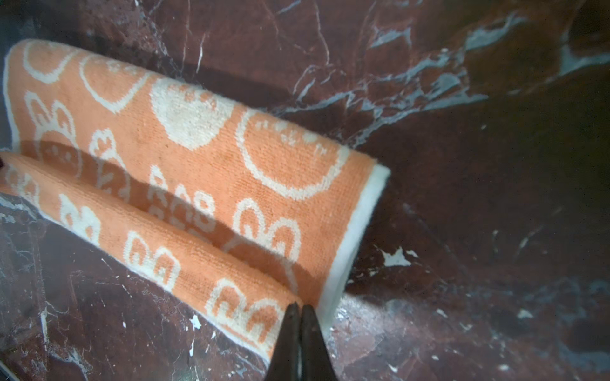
Question: Depth to the orange towel at [205, 158], please.
A: 19 centimeters B: 11 centimeters
Answer: B

Question: Camera-to-pixel [368, 296] range?
A: 18 centimeters B: 11 centimeters
Answer: B

Question: Along the viewing direction, how far away is pixel [149, 282]?
A: 17 centimeters B: 9 centimeters C: 31 centimeters D: 5 centimeters
Answer: A

